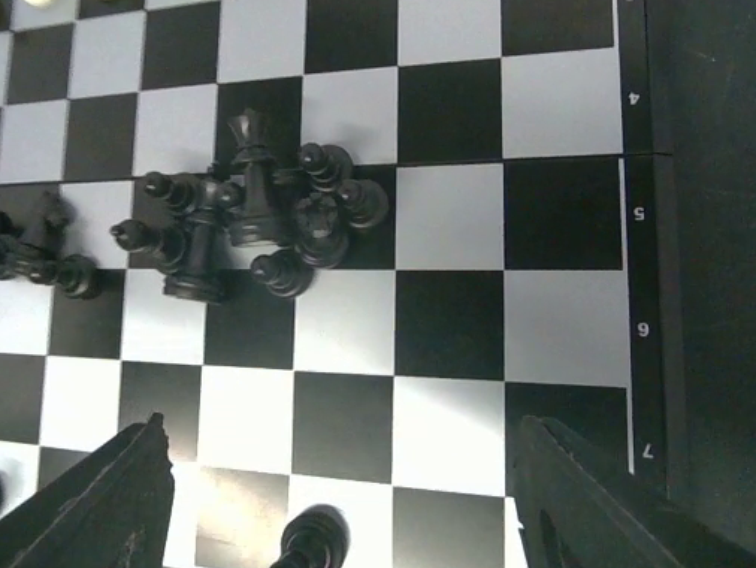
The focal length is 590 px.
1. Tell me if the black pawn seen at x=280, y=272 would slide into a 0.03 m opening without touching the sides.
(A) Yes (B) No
(A) Yes
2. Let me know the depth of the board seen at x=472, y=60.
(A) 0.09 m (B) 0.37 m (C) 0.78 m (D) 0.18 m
(D) 0.18 m
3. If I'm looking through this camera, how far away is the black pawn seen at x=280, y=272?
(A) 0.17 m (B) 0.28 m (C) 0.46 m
(A) 0.17 m
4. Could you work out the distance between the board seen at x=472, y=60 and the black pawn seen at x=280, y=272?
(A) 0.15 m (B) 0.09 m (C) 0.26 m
(B) 0.09 m
